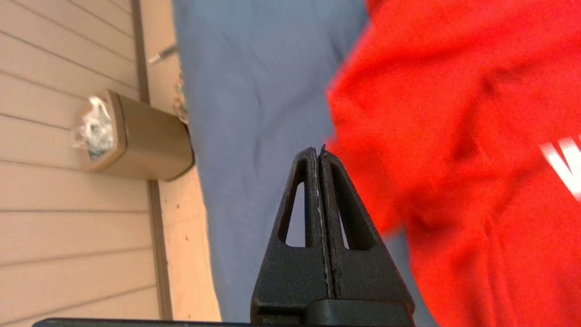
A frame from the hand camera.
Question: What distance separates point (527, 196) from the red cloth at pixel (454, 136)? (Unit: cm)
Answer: It's about 4.8 cm.

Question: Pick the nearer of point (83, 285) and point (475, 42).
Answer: Point (475, 42) is closer to the camera.

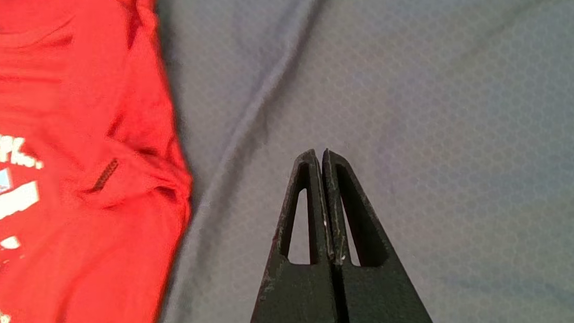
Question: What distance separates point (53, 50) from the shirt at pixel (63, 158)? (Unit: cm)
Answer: It's about 10.6 cm.

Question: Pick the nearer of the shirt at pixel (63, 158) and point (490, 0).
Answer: Point (490, 0) is closer to the camera.

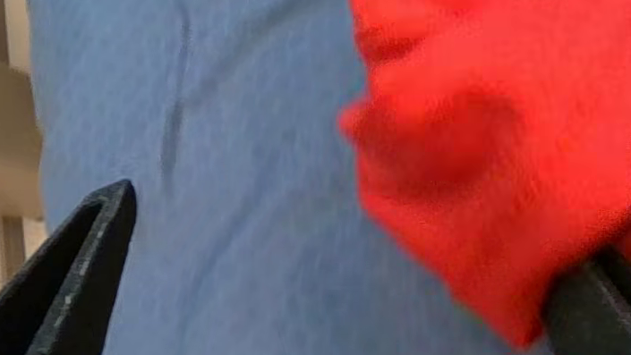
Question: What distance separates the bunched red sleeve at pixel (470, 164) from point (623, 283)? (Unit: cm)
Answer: It's about 3.2 cm.

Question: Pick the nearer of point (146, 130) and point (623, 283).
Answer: Point (623, 283) is closer to the camera.

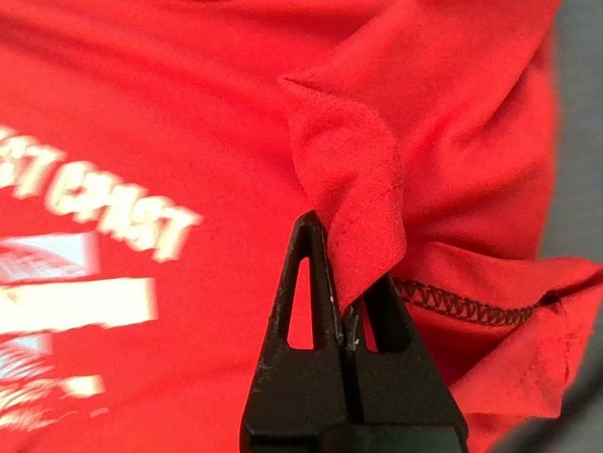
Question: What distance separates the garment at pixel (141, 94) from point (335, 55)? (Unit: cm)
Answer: It's about 9.5 cm.

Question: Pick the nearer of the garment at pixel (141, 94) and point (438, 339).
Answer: Point (438, 339) is closer to the camera.

